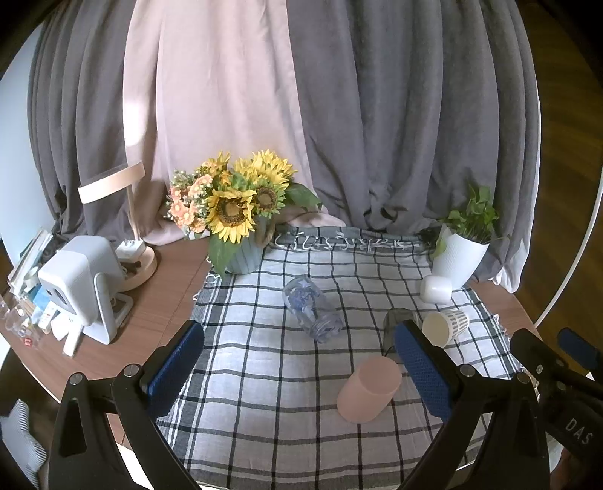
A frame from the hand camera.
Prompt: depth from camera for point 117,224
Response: roughly 605 mm

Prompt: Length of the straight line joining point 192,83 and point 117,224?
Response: roughly 515 mm

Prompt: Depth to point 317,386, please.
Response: roughly 318 mm

